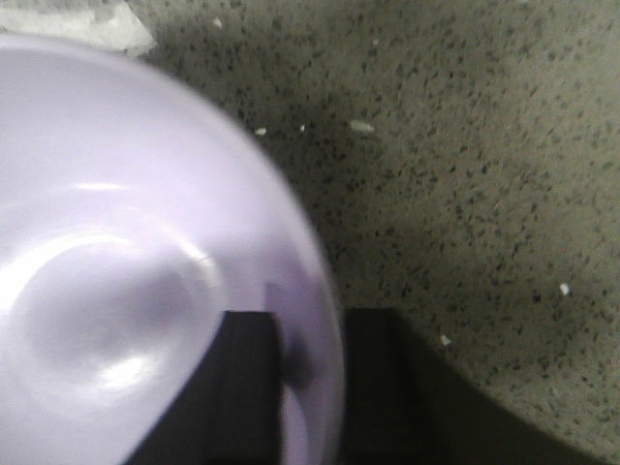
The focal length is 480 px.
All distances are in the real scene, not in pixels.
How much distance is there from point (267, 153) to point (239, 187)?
0.128ft

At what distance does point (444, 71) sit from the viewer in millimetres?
154

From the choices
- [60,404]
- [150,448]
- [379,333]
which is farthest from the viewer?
[60,404]

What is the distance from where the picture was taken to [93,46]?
0.476 ft

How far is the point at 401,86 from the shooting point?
0.153 metres

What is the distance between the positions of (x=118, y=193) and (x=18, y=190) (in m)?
0.026

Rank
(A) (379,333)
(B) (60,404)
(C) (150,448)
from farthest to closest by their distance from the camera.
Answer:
(B) (60,404) > (A) (379,333) > (C) (150,448)

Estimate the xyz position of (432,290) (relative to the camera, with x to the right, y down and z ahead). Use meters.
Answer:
(0.039, 0.023, 0.153)

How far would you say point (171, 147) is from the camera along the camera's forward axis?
0.377ft

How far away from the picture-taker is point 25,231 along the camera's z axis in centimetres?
13.8

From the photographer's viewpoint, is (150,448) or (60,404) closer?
(150,448)

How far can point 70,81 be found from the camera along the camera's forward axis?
0.102m

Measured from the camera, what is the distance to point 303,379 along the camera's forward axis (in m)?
0.101

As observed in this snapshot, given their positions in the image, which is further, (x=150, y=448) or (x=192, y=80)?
(x=192, y=80)

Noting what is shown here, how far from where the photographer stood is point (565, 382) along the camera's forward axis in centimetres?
15.3

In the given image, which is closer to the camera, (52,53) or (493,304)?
(52,53)

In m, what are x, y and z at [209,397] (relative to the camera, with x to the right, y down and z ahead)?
(-0.016, 0.028, 0.075)

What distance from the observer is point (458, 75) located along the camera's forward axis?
154 millimetres

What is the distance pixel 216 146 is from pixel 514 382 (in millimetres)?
118

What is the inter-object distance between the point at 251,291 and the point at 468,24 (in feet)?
0.352

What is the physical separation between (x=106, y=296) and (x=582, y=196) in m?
0.150

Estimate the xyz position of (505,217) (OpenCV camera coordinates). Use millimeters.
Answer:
(62, 0, 154)

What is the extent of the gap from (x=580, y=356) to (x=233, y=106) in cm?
13.4
